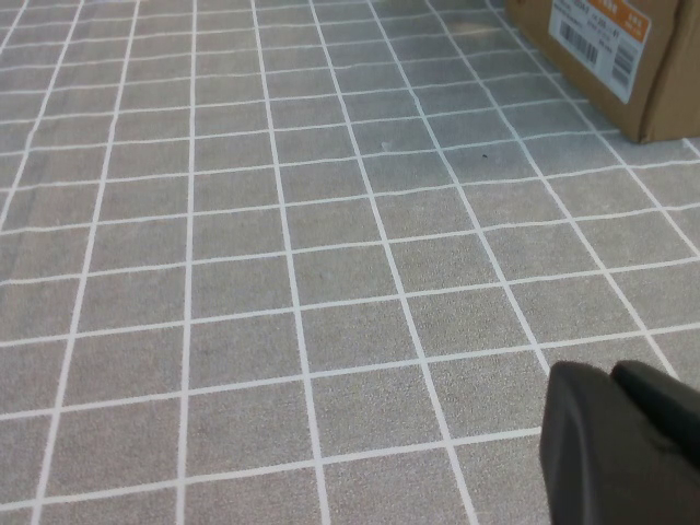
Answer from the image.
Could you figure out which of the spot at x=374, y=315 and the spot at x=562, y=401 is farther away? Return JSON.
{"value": "spot at x=374, y=315"}
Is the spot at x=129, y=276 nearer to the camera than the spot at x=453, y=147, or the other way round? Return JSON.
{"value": "spot at x=129, y=276"}
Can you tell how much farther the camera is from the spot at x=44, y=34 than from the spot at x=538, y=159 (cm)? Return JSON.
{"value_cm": 14}
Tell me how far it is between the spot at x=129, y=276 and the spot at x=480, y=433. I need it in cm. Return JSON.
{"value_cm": 18}
